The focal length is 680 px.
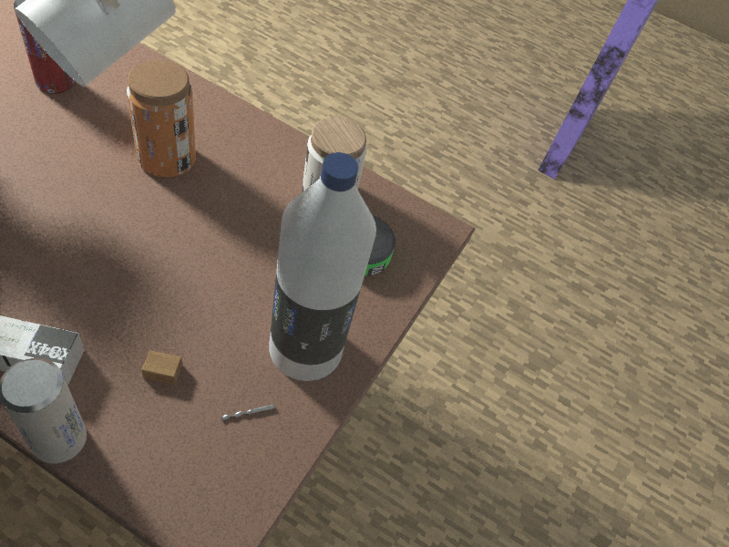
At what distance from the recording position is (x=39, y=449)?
65.2 centimetres

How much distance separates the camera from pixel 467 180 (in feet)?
6.183

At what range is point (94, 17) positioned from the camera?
1.830ft

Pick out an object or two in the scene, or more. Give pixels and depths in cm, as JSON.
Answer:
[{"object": "bottle", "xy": [320, 271], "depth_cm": 60.8}, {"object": "block", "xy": [162, 367], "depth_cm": 74.5}, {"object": "can", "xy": [43, 409], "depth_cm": 58.8}]

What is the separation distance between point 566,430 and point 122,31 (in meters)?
1.245

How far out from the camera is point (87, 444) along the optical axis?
702mm

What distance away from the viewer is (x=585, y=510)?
54.52 inches

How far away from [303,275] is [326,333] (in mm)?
101

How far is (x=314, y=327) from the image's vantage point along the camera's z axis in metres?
0.687

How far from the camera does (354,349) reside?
0.819 meters

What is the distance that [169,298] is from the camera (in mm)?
818

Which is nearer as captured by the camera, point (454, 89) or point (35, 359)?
point (35, 359)

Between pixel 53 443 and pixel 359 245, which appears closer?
pixel 359 245

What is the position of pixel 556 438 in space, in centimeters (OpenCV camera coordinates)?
(41.7, 35.8, 147.0)

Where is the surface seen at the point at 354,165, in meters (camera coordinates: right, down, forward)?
(-0.008, -0.090, 0.563)

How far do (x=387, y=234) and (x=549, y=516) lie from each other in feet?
2.625

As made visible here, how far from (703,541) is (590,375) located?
0.405m

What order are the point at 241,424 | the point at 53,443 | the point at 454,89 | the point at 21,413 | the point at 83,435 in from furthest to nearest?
the point at 454,89 → the point at 241,424 → the point at 83,435 → the point at 53,443 → the point at 21,413
